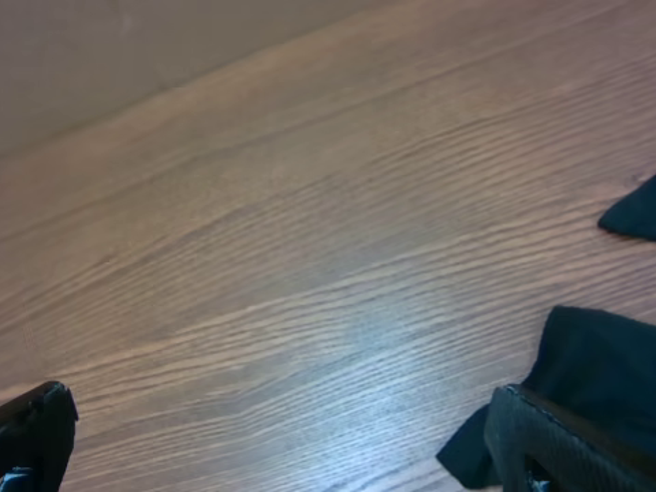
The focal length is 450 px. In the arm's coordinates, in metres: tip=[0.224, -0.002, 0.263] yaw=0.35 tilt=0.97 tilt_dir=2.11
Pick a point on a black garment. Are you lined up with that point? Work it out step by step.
Black garment: pixel (626, 376)
Going straight down, the gripper lands at: (377, 470)
Offset right in the picture ≈ 0.180 m
Offset up in the picture ≈ 0.058 m
Picture right, in the arm's axes = (cos(yaw), sin(yaw)) = (cos(0.35), sin(0.35)) = (0.939, 0.343)
Picture up, in the arm's axes = (-sin(yaw), cos(yaw)) = (-0.343, 0.939)
Move = offset right × picture right + offset up × picture up = 0.180 × (0.939, 0.343) + 0.058 × (-0.343, 0.939) = (0.149, 0.116) m
Goal = tip + move = (0.224, -0.002) + (0.149, 0.116) = (0.373, 0.114) m
Length of the move = √(0.149² + 0.116²) = 0.189 m
Lined up (within 0.02 m)? 0.189 ≥ 0.02, so no
